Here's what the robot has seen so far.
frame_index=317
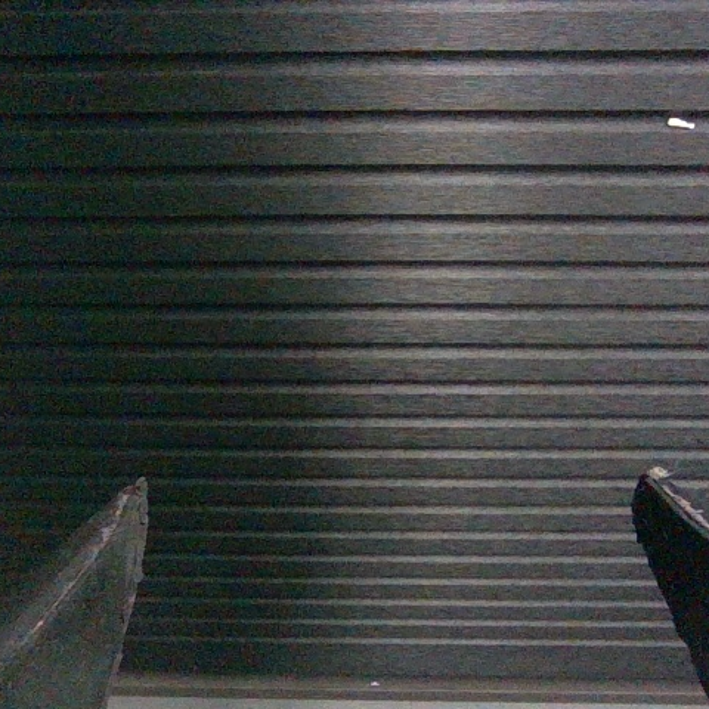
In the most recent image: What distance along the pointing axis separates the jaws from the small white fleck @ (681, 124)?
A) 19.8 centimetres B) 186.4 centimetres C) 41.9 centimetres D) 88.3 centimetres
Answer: A
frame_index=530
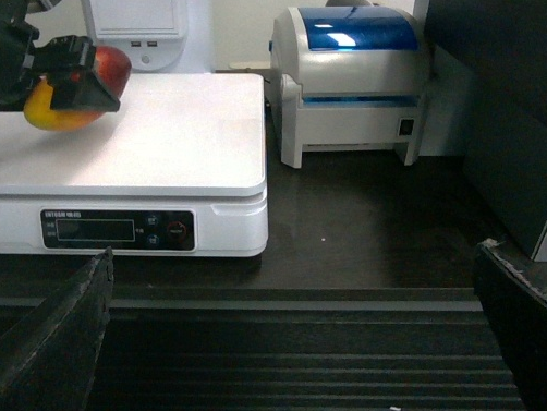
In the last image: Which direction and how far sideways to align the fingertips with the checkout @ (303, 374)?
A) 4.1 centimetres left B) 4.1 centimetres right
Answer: B
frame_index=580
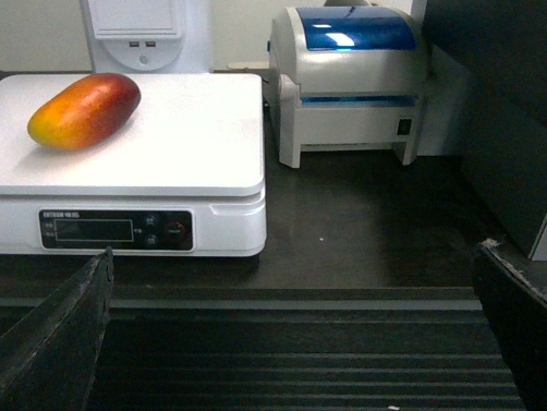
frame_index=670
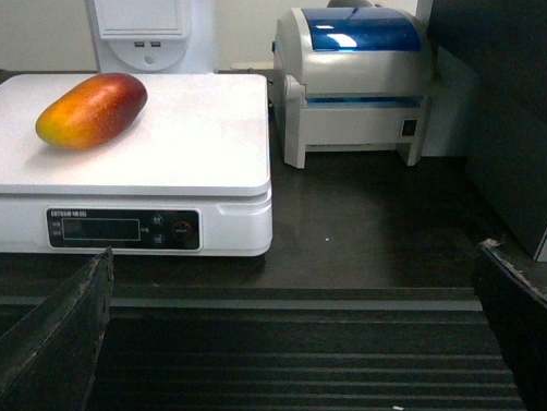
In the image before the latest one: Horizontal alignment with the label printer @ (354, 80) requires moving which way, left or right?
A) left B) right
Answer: B
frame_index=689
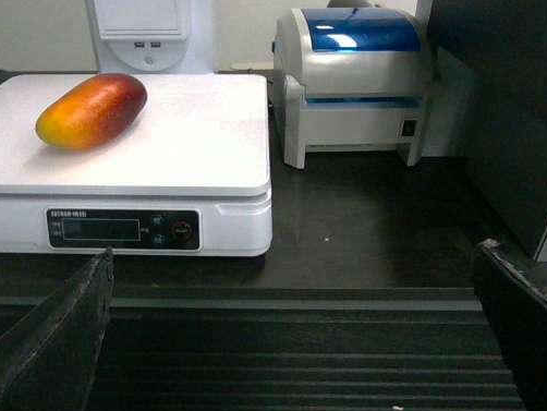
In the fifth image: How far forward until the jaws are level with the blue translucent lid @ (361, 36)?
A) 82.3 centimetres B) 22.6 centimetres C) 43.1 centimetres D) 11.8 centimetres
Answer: C
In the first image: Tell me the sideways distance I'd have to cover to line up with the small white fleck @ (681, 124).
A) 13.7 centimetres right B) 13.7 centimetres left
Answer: A
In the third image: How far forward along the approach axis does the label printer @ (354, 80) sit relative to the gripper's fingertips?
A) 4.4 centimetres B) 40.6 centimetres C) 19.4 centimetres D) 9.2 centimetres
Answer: B
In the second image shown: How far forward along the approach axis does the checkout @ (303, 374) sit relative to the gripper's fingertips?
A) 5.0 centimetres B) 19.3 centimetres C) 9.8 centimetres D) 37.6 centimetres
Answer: B
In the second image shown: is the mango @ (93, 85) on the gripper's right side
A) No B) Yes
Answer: A
